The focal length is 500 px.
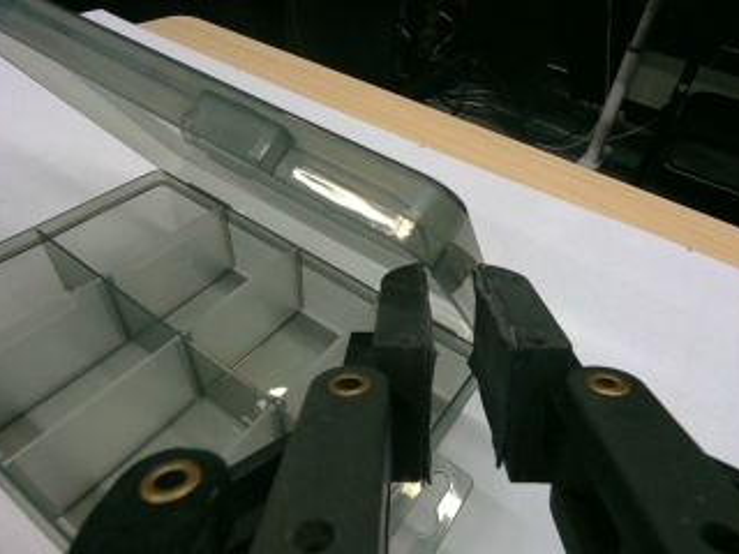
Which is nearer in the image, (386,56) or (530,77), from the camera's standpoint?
(386,56)

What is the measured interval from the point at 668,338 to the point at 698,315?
1.17 inches

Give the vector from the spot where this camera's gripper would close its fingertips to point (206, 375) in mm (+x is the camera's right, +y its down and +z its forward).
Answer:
(-80, 32, 88)

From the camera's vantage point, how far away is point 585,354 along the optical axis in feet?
0.800

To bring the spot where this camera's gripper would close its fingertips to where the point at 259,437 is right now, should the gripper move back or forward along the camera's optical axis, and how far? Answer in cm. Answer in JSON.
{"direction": "forward", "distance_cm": 6.0}

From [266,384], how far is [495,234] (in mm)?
166

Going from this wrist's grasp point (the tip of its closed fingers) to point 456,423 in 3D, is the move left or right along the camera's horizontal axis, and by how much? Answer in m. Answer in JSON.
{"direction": "right", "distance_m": 0.020}

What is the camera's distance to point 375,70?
1530 millimetres

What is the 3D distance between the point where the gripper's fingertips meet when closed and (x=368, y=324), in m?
0.122

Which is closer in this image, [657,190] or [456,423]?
[456,423]

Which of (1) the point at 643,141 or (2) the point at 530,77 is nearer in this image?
(1) the point at 643,141

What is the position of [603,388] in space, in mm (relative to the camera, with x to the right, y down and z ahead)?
(32, 15, 66)

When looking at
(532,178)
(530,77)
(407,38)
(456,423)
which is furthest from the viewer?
(530,77)

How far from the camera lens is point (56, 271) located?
0.245 m

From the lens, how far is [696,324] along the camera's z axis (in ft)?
0.852

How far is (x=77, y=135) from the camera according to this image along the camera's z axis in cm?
36.4

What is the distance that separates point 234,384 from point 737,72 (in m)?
1.517

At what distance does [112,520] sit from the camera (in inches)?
2.06

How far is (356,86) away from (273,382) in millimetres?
358

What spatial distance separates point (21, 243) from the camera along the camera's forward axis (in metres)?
0.229

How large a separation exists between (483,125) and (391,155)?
57.52 inches

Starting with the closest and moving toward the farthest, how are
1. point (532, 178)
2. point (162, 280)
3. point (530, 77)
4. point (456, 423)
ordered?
point (456, 423)
point (162, 280)
point (532, 178)
point (530, 77)

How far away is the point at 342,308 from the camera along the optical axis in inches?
9.30

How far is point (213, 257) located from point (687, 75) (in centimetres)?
92.7

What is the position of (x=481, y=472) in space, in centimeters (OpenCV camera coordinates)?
(4.6, 7.9, 20.0)

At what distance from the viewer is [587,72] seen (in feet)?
5.565

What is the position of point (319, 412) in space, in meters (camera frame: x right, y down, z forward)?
(-0.006, 0.017, 0.063)
